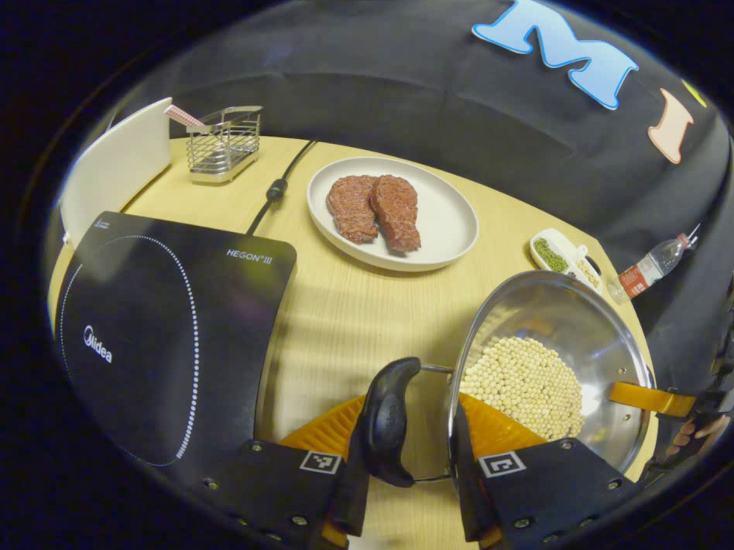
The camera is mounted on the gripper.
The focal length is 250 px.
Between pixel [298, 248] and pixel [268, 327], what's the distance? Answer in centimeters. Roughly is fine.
12cm

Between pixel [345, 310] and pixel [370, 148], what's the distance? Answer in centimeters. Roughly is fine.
39cm

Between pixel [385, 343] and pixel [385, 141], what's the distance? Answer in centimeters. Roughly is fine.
42cm

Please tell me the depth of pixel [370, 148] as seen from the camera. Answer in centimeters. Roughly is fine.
43cm

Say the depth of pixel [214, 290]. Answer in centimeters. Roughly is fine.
14cm

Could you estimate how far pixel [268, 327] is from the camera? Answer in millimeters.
138mm

